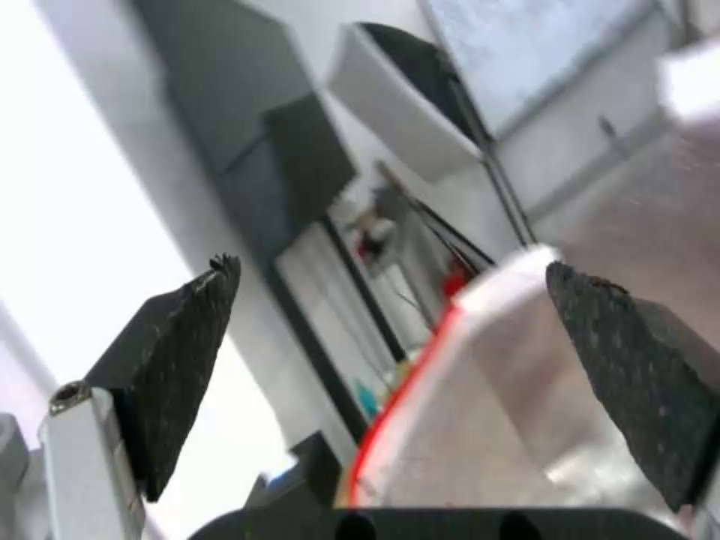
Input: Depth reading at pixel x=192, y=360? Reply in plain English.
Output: Somewhere near 0.3 feet.
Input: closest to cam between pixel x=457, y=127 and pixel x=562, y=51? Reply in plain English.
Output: The closer one is pixel x=457, y=127.
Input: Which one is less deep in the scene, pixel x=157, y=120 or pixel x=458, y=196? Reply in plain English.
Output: Pixel x=157, y=120, it seems.
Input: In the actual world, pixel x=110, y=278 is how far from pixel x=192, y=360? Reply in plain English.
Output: 3.3 feet or so.
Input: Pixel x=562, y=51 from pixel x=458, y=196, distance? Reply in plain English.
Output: roughly 3.0 feet
